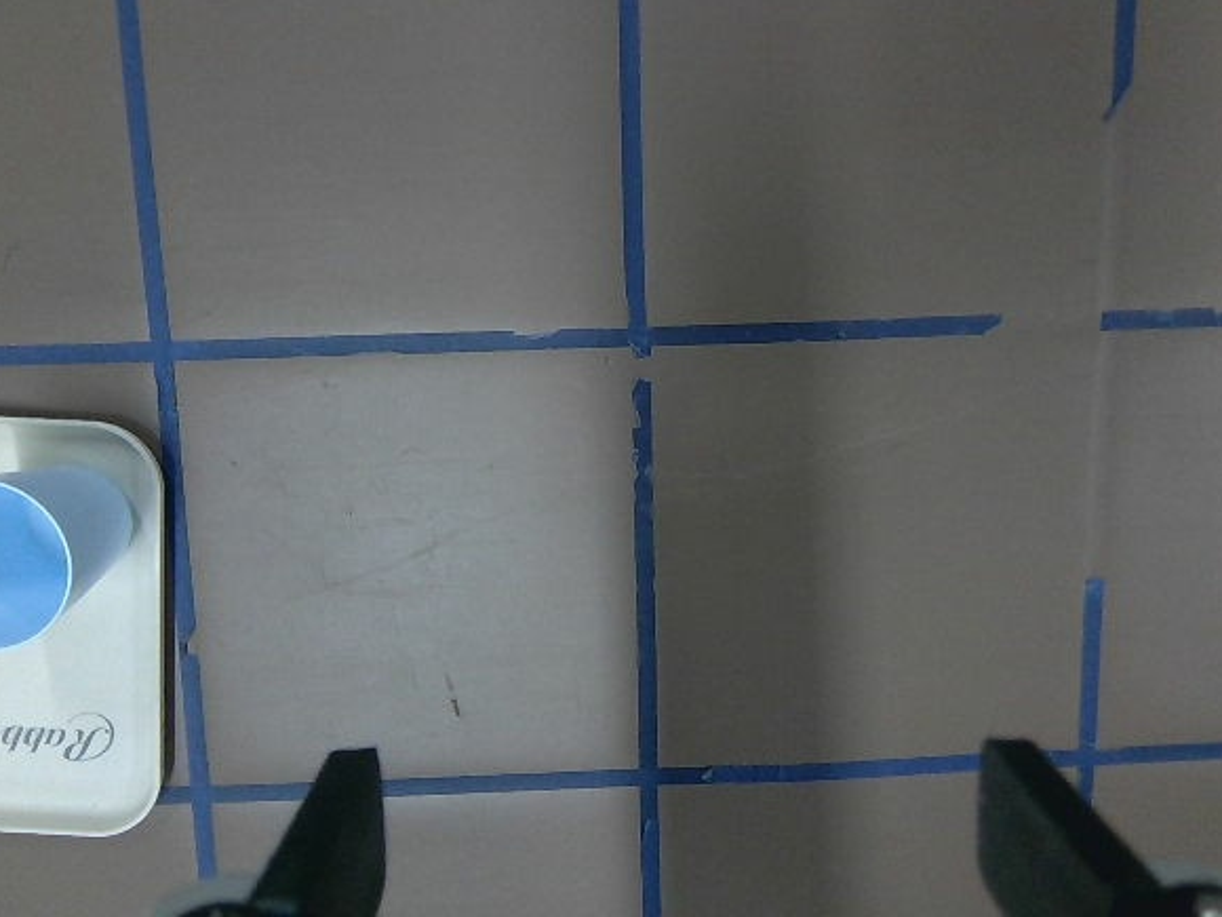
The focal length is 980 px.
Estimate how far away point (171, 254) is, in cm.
48.7
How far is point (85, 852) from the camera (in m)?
0.531
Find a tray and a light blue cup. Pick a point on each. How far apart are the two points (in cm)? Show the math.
Tray: at (38, 732), depth ≈ 51.9 cm
Light blue cup: at (15, 547), depth ≈ 48.8 cm
Gap across the image ≈ 10.3 cm
Depth gap = 51.9 − 48.8 = 3.1 cm
Total distance = √(gap across the image² + depth gap²) = √(10.3² + 3.1²) = 10.8 cm
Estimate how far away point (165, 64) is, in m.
0.474
